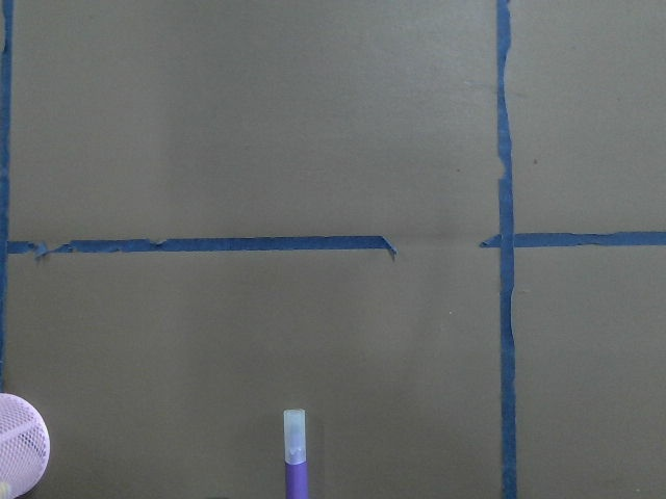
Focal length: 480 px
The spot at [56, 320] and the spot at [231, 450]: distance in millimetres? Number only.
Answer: 173
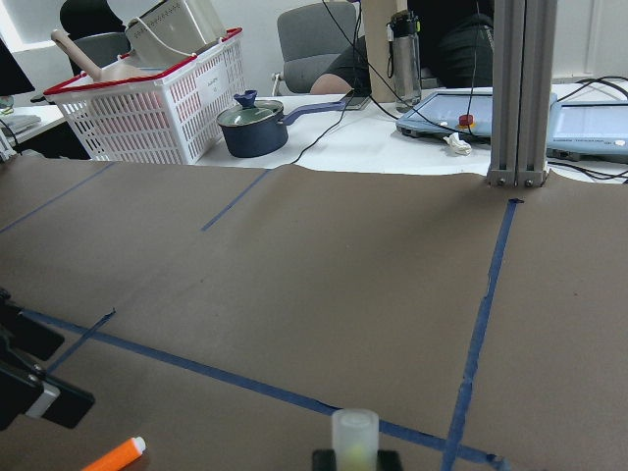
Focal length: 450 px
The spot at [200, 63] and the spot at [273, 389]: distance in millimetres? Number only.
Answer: 938
